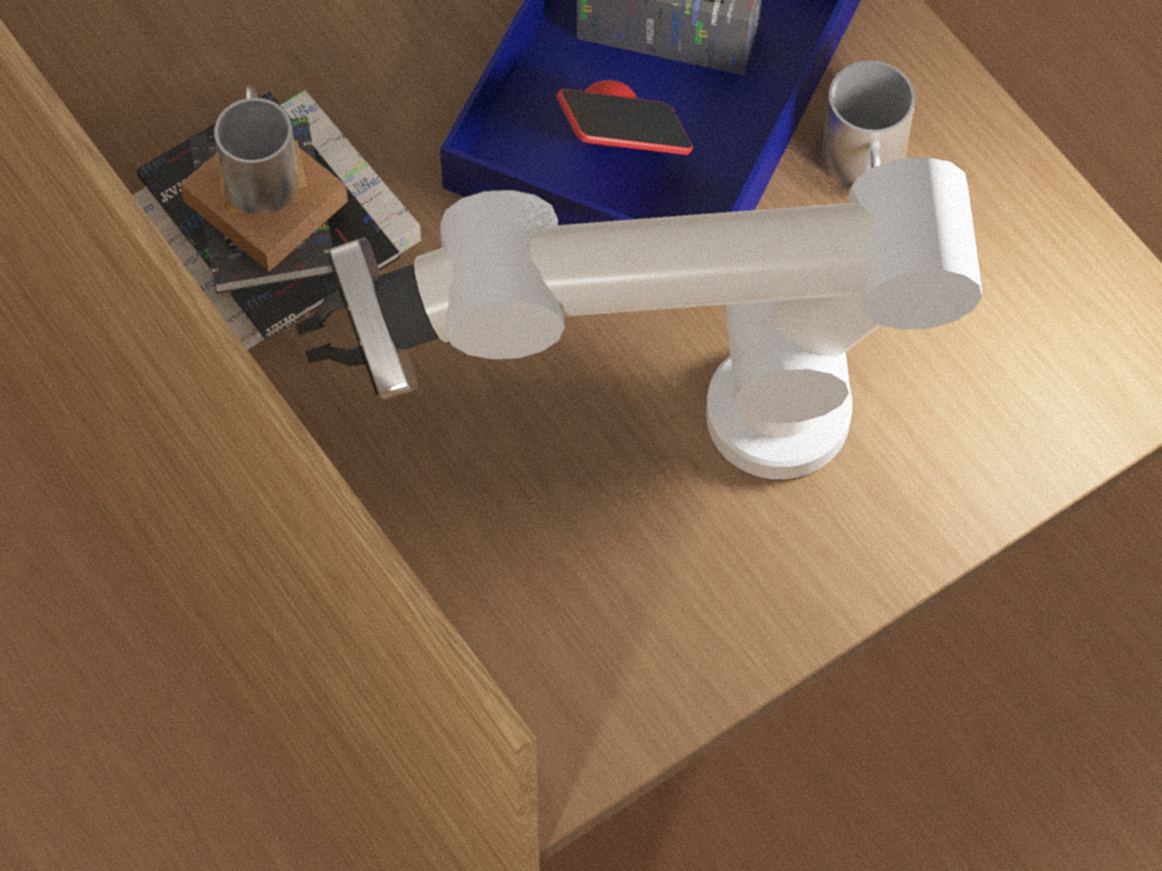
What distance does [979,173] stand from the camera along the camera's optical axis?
133.07 inches

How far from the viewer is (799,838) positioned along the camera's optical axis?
390.4 centimetres

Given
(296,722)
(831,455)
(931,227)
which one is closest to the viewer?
(931,227)

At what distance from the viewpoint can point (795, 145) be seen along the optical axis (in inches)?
133.67

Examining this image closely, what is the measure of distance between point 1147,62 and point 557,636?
1649 mm

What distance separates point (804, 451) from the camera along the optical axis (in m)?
3.191

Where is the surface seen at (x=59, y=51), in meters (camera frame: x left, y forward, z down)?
(0.544, 3.447, -0.401)

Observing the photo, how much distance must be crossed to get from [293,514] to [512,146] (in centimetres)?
54.5

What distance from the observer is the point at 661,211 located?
3.355 m

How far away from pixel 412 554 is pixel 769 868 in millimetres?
898

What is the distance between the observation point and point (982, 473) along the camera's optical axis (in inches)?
126.77

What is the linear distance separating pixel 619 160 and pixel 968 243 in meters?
0.554

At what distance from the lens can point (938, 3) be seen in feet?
14.635

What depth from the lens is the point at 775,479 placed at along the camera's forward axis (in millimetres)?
3216

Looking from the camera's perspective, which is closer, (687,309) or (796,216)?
(796,216)

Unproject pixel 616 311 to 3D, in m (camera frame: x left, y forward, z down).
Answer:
(-0.032, 3.007, -0.113)

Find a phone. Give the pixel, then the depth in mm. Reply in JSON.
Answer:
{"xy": [624, 121], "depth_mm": 3294}

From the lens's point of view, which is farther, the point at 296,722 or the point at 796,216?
the point at 296,722
